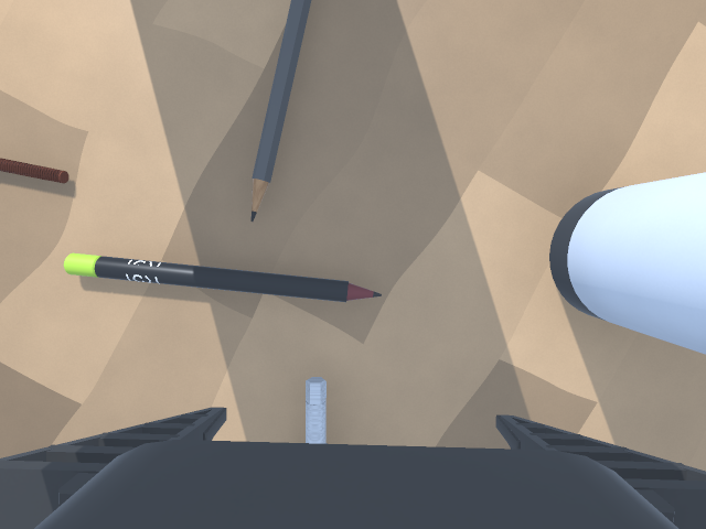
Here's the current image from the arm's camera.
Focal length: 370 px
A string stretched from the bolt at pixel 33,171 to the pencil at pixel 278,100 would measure 115mm.
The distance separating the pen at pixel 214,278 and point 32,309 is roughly 94mm.
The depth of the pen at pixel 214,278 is 168mm.
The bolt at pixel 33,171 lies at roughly 166mm from the camera.
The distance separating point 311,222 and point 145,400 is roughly 121mm.
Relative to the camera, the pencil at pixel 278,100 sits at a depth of 164mm.
